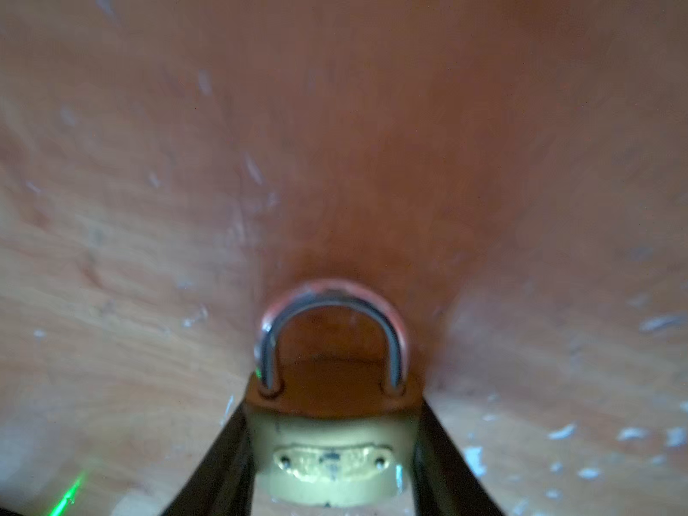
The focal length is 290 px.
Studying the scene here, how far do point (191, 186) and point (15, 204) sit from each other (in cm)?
5.6

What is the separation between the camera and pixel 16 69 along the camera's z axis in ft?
0.190

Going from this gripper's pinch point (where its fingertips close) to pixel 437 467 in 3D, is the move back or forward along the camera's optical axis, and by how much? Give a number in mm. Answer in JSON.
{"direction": "back", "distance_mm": 25}

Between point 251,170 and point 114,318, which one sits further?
point 114,318

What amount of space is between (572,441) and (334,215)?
102mm

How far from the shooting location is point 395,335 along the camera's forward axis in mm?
76

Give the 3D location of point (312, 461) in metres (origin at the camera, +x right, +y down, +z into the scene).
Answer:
(-0.009, 0.051, 0.079)

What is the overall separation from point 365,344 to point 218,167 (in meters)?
0.060

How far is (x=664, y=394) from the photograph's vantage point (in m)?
0.083

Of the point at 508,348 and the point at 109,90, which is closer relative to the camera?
the point at 109,90

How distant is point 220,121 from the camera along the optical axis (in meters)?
0.059

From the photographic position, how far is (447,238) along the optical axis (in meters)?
0.067

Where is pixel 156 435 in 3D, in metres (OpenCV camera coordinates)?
(-0.085, 0.075, 0.129)

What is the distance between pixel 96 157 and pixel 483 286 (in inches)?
3.86

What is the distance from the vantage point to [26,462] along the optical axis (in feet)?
0.539

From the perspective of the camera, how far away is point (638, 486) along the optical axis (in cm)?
10.4

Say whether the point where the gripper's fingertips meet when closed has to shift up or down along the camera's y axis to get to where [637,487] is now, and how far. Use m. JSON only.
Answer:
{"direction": "down", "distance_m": 0.024}

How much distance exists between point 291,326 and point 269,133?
5.0 centimetres

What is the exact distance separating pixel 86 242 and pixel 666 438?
0.581ft

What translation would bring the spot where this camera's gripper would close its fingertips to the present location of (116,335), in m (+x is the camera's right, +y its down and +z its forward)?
(-0.074, -0.022, 0.003)

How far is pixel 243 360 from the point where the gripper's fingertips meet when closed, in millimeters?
32

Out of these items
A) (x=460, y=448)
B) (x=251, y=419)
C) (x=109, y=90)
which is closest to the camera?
(x=109, y=90)

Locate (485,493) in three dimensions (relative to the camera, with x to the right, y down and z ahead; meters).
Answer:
(0.030, 0.046, 0.064)

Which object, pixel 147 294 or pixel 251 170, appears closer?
pixel 251 170

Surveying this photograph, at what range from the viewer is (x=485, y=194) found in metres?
0.061

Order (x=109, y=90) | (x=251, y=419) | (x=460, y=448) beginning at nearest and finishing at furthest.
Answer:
(x=109, y=90) → (x=251, y=419) → (x=460, y=448)

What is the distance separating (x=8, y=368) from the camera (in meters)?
0.117
